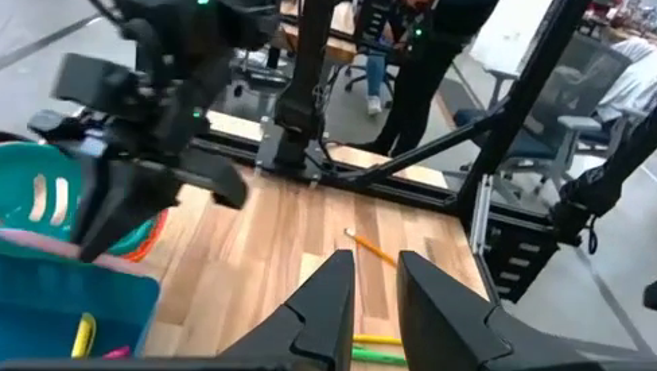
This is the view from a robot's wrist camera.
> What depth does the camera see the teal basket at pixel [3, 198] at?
About 0.562 m
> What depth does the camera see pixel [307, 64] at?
About 0.677 m
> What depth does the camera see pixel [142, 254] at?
About 0.482 m
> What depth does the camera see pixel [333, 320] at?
About 0.070 m
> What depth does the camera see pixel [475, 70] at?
About 4.737 m
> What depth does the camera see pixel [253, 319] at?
About 0.554 m
